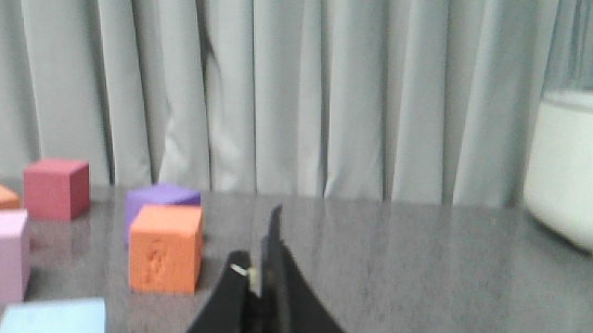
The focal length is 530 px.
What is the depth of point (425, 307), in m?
0.477
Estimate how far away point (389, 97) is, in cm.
77.5
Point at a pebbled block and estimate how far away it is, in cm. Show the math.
Position in the image: (165, 247)
Endpoints: (164, 291), (167, 206)
Apparent span = √((167 − 164)² + (291 − 206)²) = 85 px
Real span ≈ 8.0 cm
Depth = focal length × real span ÷ apparent span = 530 × 8.0 ÷ 85 = 49.9 cm
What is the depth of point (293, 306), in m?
0.088
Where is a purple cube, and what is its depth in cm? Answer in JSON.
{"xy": [163, 193], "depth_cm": 57.3}
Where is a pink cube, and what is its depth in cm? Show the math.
Position in the image: (56, 183)
Endpoints: (24, 189), (89, 189)
Apparent span = 89 − 24 = 65 px
Real span ≈ 7.7 cm
Depth = focal length × real span ÷ apparent span = 530 × 7.7 ÷ 65 = 62.8 cm
